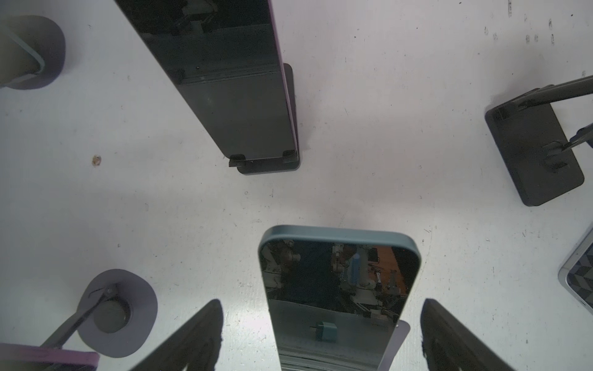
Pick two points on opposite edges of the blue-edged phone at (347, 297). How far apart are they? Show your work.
Actual size ≈ 6.8 cm
Edge pixels: (267, 297), (407, 297)
Size in the image = 407 - 267 = 140 px
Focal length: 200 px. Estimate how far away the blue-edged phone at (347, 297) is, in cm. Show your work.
Depth = focal length · actual size / size in the image = 200 · 6.8 / 140 = 9.7 cm
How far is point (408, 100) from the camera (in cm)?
24.5
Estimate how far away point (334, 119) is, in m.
0.242
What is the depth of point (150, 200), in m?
0.234
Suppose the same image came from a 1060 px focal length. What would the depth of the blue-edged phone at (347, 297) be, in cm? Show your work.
Depth = focal length · actual size / size in the image = 1060 · 6.8 / 140 = 51.5 cm
